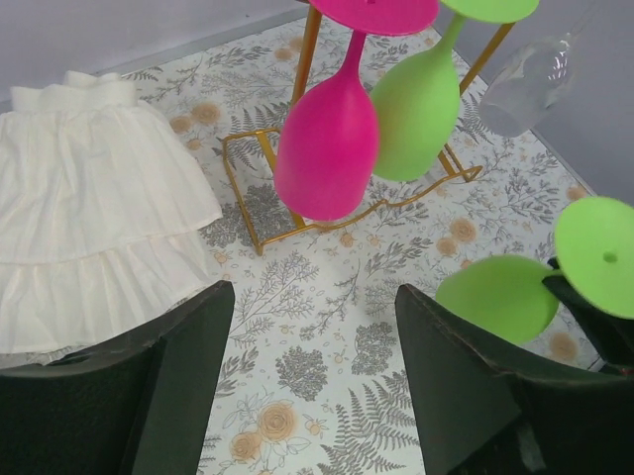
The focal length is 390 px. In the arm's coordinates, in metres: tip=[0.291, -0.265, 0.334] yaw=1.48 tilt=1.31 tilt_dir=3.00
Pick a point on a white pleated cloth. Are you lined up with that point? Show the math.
White pleated cloth: pixel (106, 202)
Going straight down, the gripper lands at: (259, 374)
Offset right in the picture: about -0.186 m
Offset up in the picture: about 0.174 m
Picture right, in the arm's axes = (cos(yaw), sin(yaw)) = (cos(1.48), sin(1.48)) = (0.091, 0.996)
Picture up, in the arm's axes = (-sin(yaw), cos(yaw)) = (-0.996, 0.091)
Move = offset right * picture right + offset up * picture up = -0.186 * (0.091, 0.996) + 0.174 * (-0.996, 0.091) = (-0.190, -0.169) m
Goal = tip + move = (0.291, -0.265) + (-0.190, -0.169) = (0.101, -0.434) m
Length of the move = sqrt((-0.190)^2 + (-0.169)^2) = 0.254 m
Lined up (within 0.02 m)? 0.254 >= 0.02, so no
